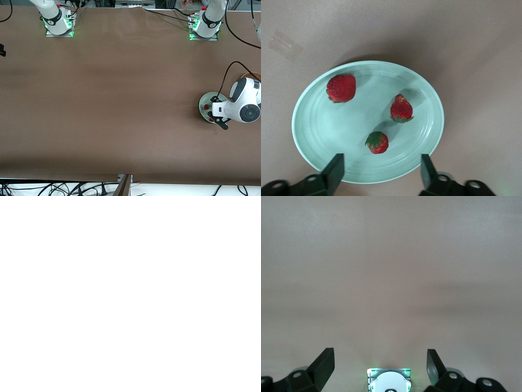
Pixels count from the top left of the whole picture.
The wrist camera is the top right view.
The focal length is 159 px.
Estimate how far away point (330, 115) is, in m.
0.21
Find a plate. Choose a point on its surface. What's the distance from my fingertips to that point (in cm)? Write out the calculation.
Where the fingertips would meet: pixel (382, 159), depth: about 16.4 cm
Plate: pixel (305, 123), depth: about 20.2 cm
Forward = object depth - fingertip depth = 20.2 - 16.4 = 3.8 cm
Right of the fingertips: about -10.1 cm
Down from the fingertips: about -3.2 cm
Distance = sqrt(forward^2 + right^2 + down^2) = sqrt(3.8^2 + (-10.1)^2 + (-3.2)^2) = 11.3 cm
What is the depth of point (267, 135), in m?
0.22
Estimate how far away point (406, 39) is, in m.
0.19
